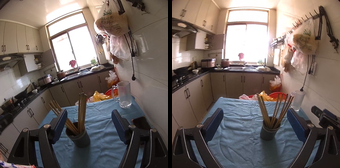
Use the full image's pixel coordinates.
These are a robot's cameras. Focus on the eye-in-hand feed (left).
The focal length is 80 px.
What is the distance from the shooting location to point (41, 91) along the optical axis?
1.45 m

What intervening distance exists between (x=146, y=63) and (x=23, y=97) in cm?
176.0

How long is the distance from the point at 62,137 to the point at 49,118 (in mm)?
265

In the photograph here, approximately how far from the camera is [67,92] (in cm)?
166.0

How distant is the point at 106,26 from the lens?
0.42 m

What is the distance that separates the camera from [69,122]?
0.977 ft

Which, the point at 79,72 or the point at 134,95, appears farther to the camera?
the point at 79,72

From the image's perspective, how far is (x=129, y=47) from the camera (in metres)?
0.51

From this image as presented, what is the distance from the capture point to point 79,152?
9.69 inches

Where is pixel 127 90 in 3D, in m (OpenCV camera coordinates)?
(0.242, 0.032, 0.395)

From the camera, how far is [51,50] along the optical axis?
77.62 inches

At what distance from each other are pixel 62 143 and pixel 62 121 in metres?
0.34

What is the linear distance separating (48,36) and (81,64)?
4.471ft

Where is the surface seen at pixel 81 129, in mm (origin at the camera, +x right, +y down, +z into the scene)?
(-12, 175, 273)

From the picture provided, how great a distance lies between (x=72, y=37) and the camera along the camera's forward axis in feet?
6.26

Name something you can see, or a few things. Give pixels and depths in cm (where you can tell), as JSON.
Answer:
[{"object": "dark phone", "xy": [141, 123], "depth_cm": 26.8}, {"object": "blue cloth", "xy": [103, 142], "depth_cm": 26.5}, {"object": "glass mug", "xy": [124, 95]}]

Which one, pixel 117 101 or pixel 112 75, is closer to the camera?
pixel 117 101

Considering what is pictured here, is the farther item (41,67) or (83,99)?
(41,67)
